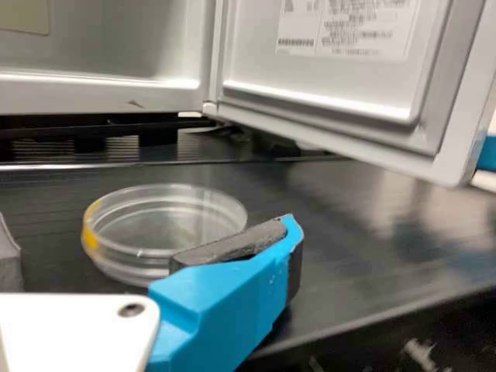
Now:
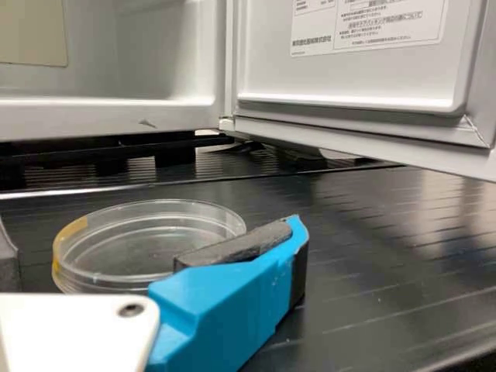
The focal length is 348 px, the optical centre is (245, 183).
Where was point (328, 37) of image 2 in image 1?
[311, 41]
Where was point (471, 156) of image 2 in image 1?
[420, 160]
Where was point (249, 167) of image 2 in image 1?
[228, 151]
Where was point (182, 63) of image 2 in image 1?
[168, 44]
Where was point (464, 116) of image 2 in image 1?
[417, 127]
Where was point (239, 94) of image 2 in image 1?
[224, 82]
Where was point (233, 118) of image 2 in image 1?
[217, 103]
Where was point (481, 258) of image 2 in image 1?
[420, 243]
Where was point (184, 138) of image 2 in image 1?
[169, 119]
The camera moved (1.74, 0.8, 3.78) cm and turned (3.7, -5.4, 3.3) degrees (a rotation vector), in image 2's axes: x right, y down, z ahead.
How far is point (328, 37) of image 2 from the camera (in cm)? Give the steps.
Same point in image 1: (311, 41)
Lens distortion: small
With the camera's turn undone = (311, 41) rotated by (-3.7, 5.4, -3.3) degrees = (336, 59)
Parallax in y = 59 − 37 = 22 px
Pixels from centre = 59 − 183 = -124 px
Depth = (focal length × move down − pixels from centre × move ahead) ÷ parallax = (348 × 0.8 − (-124) × 3.78) ÷ 22 = (278.4 − (-468.72)) ÷ 22 = 747.12 ÷ 22 = 34.0 cm
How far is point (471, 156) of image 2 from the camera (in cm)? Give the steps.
Same point in image 1: (420, 160)
Lens distortion: small
With the camera's turn undone = (420, 160) rotated by (-3.7, 5.4, -3.3) degrees = (462, 170)
Parallax in y = 170 − 156 = 14 px
Pixels from centre = 170 − 183 = -13 px
Depth = (focal length × move down − pixels from centre × move ahead) ÷ parallax = (348 × 0.8 − (-13) × 3.78) ÷ 14 = (278.4 − (-49.14)) ÷ 14 = 327.54 ÷ 14 = 23.4 cm
